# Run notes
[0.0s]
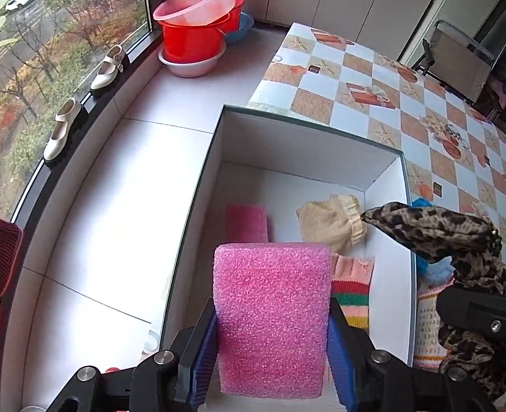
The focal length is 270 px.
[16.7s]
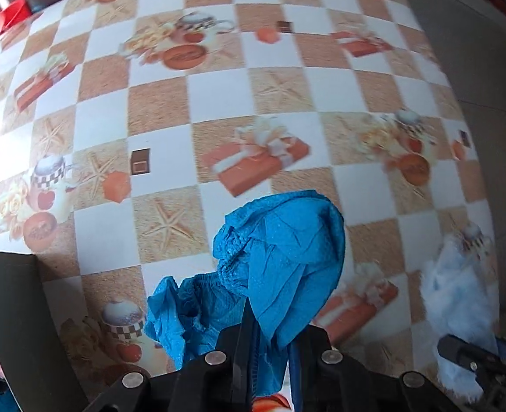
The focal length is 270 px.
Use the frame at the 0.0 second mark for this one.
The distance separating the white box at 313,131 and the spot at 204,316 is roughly 22.7cm.
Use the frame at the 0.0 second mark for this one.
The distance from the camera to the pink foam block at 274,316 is 9.7cm.
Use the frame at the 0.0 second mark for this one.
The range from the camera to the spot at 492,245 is 8.6cm.
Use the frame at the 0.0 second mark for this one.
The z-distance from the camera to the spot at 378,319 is 24.1cm.
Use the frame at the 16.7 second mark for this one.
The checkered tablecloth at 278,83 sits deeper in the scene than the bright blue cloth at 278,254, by 17.8cm.
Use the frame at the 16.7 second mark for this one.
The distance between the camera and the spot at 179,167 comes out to 24.6cm.
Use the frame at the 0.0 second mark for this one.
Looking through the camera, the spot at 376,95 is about 45.1cm away.
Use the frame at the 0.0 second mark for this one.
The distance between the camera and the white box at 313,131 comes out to 27.1cm.
